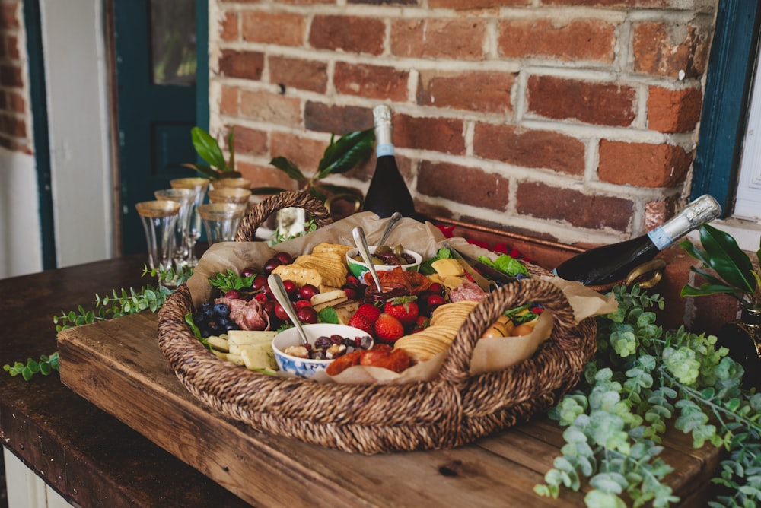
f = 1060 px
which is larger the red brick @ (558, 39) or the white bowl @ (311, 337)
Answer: The red brick
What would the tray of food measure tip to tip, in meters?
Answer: About 0.48 m
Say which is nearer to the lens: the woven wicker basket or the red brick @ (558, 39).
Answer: The woven wicker basket
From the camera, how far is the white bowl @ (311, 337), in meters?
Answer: About 1.23 m
